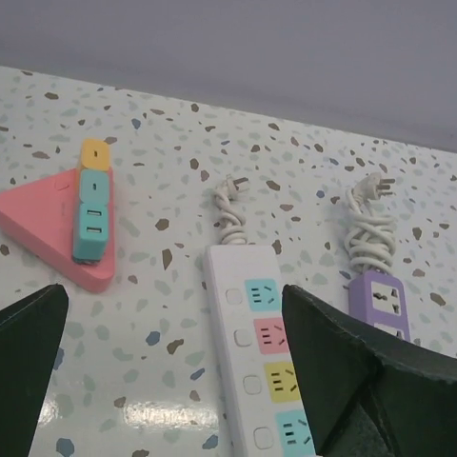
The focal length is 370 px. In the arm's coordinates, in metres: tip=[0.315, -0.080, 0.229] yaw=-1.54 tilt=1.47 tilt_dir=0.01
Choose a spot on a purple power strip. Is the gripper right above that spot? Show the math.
Purple power strip: pixel (376, 295)
Where the gripper would land: (132, 403)
Offset right in the image ≈ 0.255 m
Offset up in the image ≈ 0.112 m
Image right, in the arm's axes = (cos(yaw), sin(yaw)) = (cos(-1.54), sin(-1.54)) = (0.031, -1.000)
Image up, in the arm's axes = (-sin(yaw), cos(yaw)) = (1.000, 0.031)
Move = offset right * image right + offset up * image up = 0.255 * (0.031, -1.000) + 0.112 * (1.000, 0.031) = (0.120, -0.252) m
New position = tip + move = (0.315, -0.080) + (0.120, -0.252) = (0.435, -0.332) m
Distance to move = sqrt(0.120^2 + (-0.252)^2) = 0.279 m
Lined up (within 0.02 m)? 0.279 >= 0.02, so no
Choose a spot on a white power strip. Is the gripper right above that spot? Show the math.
White power strip: pixel (267, 418)
Where the gripper would land: (132, 403)
Offset right in the image ≈ 0.113 m
Offset up in the image ≈ -0.014 m
Image right, in the arm's axes = (cos(yaw), sin(yaw)) = (cos(-1.54), sin(-1.54)) = (0.031, -1.000)
Image up, in the arm's axes = (-sin(yaw), cos(yaw)) = (1.000, 0.031)
Move = offset right * image right + offset up * image up = 0.113 * (0.031, -1.000) + (-0.014) * (1.000, 0.031) = (-0.010, -0.113) m
New position = tip + move = (0.315, -0.080) + (-0.010, -0.113) = (0.305, -0.193) m
Distance to move = sqrt((-0.010)^2 + (-0.113)^2) = 0.113 m
Lined up (within 0.02 m)? 0.113 >= 0.02, so no
